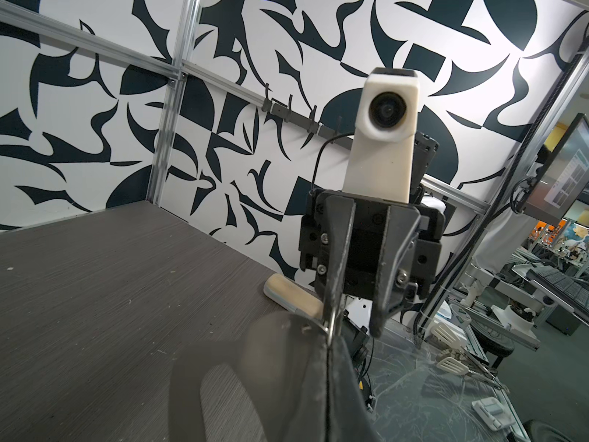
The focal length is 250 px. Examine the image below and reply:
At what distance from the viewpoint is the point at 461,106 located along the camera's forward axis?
0.603 metres

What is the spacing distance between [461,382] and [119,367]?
2.652 feet

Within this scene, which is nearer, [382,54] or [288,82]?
[382,54]

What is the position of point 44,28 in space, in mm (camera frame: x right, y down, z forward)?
(-473, -345, 530)

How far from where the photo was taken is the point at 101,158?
2.501 ft

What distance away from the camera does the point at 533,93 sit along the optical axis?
1.780 feet

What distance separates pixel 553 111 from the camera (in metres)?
0.519

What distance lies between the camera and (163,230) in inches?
32.07

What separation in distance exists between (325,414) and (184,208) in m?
0.992

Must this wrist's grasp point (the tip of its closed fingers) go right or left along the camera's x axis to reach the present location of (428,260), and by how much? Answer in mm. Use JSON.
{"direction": "right", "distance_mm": 80}

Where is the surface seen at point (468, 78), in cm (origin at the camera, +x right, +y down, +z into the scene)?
(45.7, -35.1, 58.3)

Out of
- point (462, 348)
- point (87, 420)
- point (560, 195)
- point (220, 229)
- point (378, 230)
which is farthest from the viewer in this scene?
point (220, 229)

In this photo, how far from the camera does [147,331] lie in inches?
20.51

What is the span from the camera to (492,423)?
1.830ft

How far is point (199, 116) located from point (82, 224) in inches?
16.88

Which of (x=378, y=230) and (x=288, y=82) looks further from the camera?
(x=288, y=82)

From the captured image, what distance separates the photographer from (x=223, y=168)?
878 mm

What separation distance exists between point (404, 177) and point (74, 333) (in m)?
0.585

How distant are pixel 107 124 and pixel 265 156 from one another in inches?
16.64

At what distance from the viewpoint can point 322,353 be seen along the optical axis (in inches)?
3.28

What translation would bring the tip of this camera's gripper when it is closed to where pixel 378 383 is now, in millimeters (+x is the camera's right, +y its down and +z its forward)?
(189, 311, 481)

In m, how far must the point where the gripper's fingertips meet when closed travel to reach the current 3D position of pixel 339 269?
0.040

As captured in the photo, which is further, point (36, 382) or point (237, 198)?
point (237, 198)

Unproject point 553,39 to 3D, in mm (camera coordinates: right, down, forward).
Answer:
(629, -414, 506)

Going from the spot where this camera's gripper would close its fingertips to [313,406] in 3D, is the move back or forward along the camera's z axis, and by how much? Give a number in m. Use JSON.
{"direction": "back", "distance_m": 0.031}

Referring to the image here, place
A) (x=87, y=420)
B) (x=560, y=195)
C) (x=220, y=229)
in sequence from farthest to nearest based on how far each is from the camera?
1. (x=220, y=229)
2. (x=560, y=195)
3. (x=87, y=420)

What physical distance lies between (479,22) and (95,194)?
112.9 centimetres
